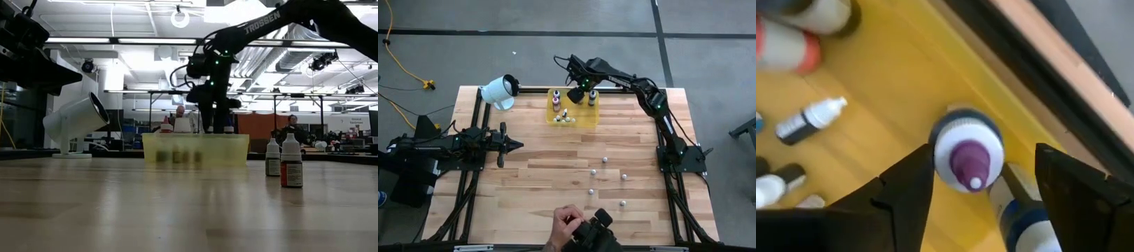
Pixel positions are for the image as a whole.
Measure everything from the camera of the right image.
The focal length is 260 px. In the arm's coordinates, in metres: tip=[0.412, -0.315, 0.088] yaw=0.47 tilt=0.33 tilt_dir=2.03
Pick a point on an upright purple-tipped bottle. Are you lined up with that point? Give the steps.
Upright purple-tipped bottle: pixel (968, 155)
Going straight down, the gripper lands at: (985, 153)
Error right in the image ≈ -0.008 m
Error up in the image ≈ 0.003 m
Image right, in the arm's axes = (cos(yaw), sin(yaw)) = (cos(0.47), sin(0.47)) = (0.892, 0.453)
Image up, in the arm's axes = (-sin(yaw), cos(yaw)) = (-0.453, 0.892)
Move = error right × image right + error up × image up = -0.008 × (0.892, 0.453) + 0.003 × (-0.453, 0.892) = (-0.008, -0.001) m
Goal = tip + move = (0.412, -0.315) + (-0.008, -0.001) = (0.404, -0.316) m
Length of the move = √((-0.008)² + (-0.001)²) = 0.008 m
Lined up (within 0.02 m)? 0.008 < 0.02, so yes
